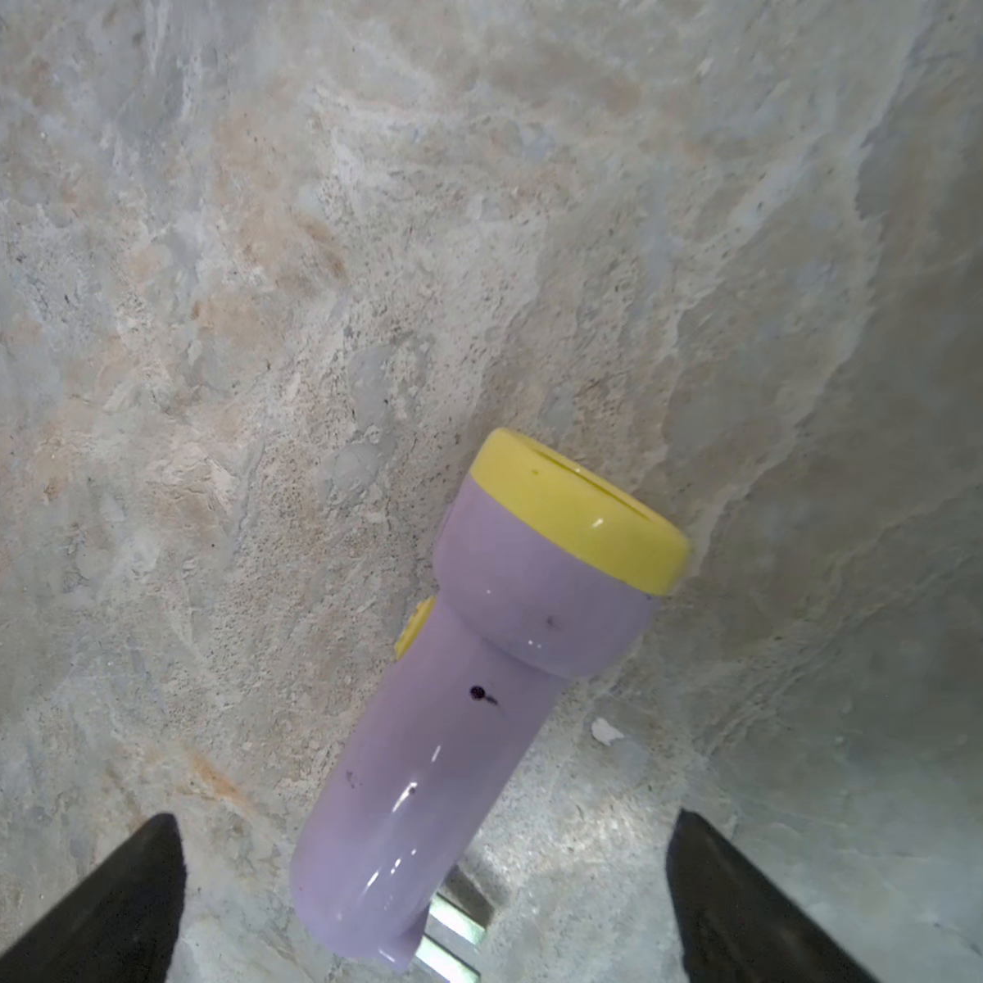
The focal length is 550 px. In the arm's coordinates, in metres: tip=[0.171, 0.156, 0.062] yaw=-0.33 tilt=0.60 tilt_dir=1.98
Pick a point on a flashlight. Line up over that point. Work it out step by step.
Flashlight: pixel (473, 697)
Going straight down, the gripper lands at: (462, 783)
Offset right in the picture ≈ 0.003 m
Offset up in the picture ≈ 0.017 m
Picture right, in the arm's axes = (cos(yaw), sin(yaw)) = (cos(-0.33), sin(-0.33)) = (0.946, -0.324)
Picture up, in the arm's axes = (-sin(yaw), cos(yaw)) = (0.324, 0.946)
Move = offset right × picture right + offset up × picture up = 0.003 × (0.946, -0.324) + 0.017 × (0.324, 0.946) = (0.008, 0.015) m
Target = tip + move = (0.171, 0.156) + (0.008, 0.015) = (0.179, 0.171) m
Distance to move = √(0.008² + 0.015²) = 0.017 m
Lined up before the move (within 0.02 m)? 0.017 < 0.02, so yes
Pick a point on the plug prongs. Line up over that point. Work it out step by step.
Plug prongs: pixel (459, 923)
Going straight down, the gripper lands at: (462, 783)
Offset right in the picture ≈ -0.014 m
Offset up in the picture ≈ -0.055 m
Picture right, in the arm's axes = (cos(yaw), sin(yaw)) = (cos(-0.33), sin(-0.33)) = (0.946, -0.324)
Picture up, in the arm's axes = (-sin(yaw), cos(yaw)) = (0.324, 0.946)
Move = offset right × picture right + offset up × picture up = -0.014 × (0.946, -0.324) + (-0.055) × (0.324, 0.946) = (-0.031, -0.047) m
Target = tip + move = (0.171, 0.156) + (-0.031, -0.047) = (0.140, 0.109) m
Distance to move = √((-0.031)² + (-0.047)²) = 0.056 m
Lined up before the move (within 0.02 m)? 0.056 ≥ 0.02, so no
